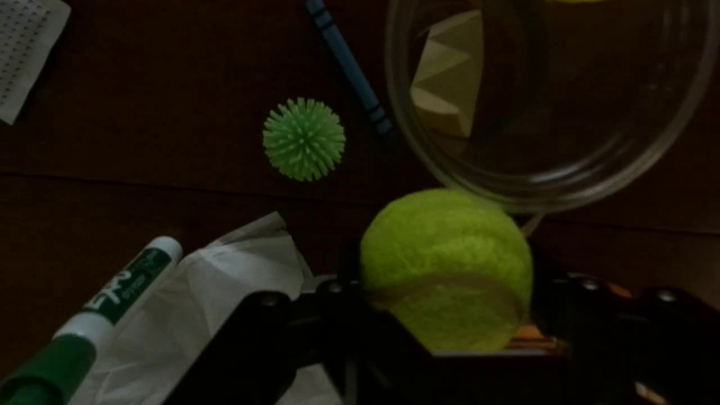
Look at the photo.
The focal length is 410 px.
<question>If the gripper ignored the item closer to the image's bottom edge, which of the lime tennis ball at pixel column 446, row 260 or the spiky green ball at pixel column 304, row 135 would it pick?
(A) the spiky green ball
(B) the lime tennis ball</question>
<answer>(A) the spiky green ball</answer>
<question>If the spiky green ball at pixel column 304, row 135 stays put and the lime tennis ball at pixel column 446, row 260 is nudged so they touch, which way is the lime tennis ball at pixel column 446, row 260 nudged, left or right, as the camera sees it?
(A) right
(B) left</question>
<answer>(B) left</answer>
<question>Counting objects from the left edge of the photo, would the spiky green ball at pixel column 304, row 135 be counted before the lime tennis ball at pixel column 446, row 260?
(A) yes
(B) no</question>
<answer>(A) yes</answer>
